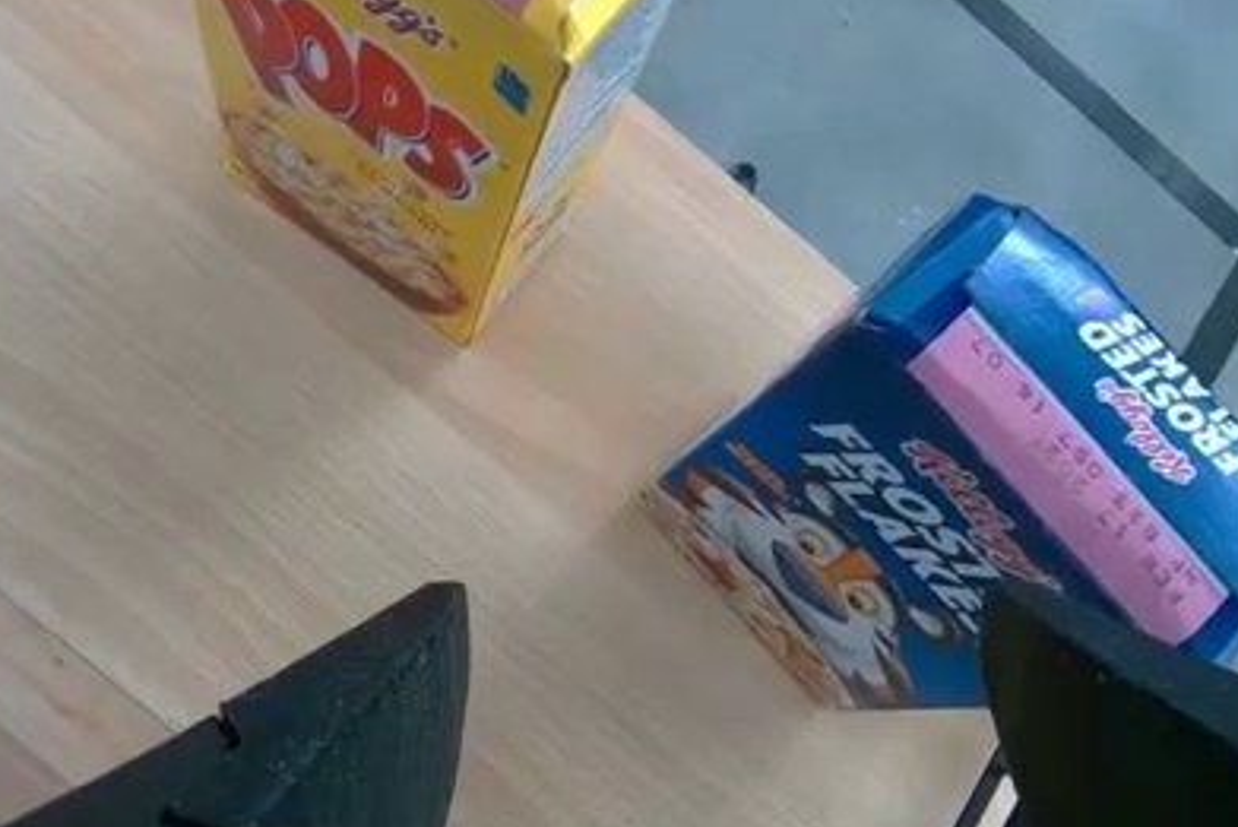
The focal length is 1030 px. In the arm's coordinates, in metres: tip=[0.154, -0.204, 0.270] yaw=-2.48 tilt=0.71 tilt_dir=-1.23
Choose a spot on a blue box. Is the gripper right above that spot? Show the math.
Blue box: pixel (983, 476)
Spot straight below the gripper: (530, 698)
Gap right in the image ≈ 0.045 m
Gap up in the image ≈ 0.025 m
Image right, in the arm's axes = (cos(yaw), sin(yaw)) = (cos(-2.48), sin(-2.48)) = (-0.789, -0.614)
Image up, in the arm's axes = (-sin(yaw), cos(yaw)) = (0.614, -0.789)
Move = gap right × image right + gap up × image up = 0.045 × (-0.789, -0.614) + 0.025 × (0.614, -0.789) = (-0.020, -0.047) m
Target = tip + move = (0.154, -0.204) + (-0.020, -0.047) = (0.134, -0.251) m
Length of the move = √((-0.020)² + (-0.047)²) = 0.051 m
Lined up (within 0.02 m)? 0.051 ≥ 0.02, so no
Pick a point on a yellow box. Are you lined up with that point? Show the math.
Yellow box: pixel (429, 80)
Spot straight below the gripper: (530, 698)
Gap right in the image ≈ -0.035 m
Gap up in the image ≈ 0.090 m
Image right, in the arm's axes = (cos(yaw), sin(yaw)) = (cos(-2.48), sin(-2.48)) = (-0.789, -0.614)
Image up, in the arm's axes = (-sin(yaw), cos(yaw)) = (0.614, -0.789)
Move = gap right × image right + gap up × image up = -0.035 × (-0.789, -0.614) + 0.090 × (0.614, -0.789) = (0.083, -0.050) m
Target = tip + move = (0.154, -0.204) + (0.083, -0.050) = (0.237, -0.254) m
Length of the move = √(0.083² + (-0.050)²) = 0.097 m
Lined up (within 0.02 m)? 0.097 ≥ 0.02, so no
